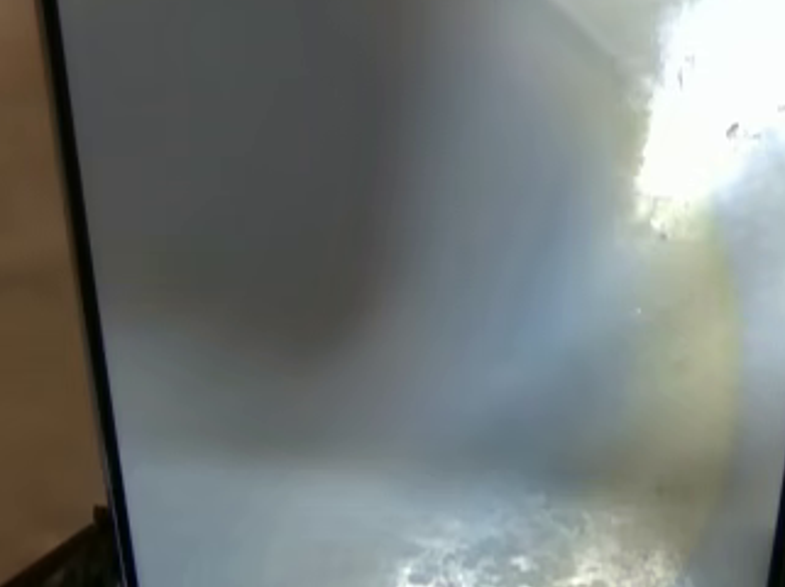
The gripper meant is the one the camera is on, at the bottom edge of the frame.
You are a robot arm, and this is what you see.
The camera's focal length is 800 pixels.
What is the distance that the fingertips are from the phone (inches)?
2.3 inches
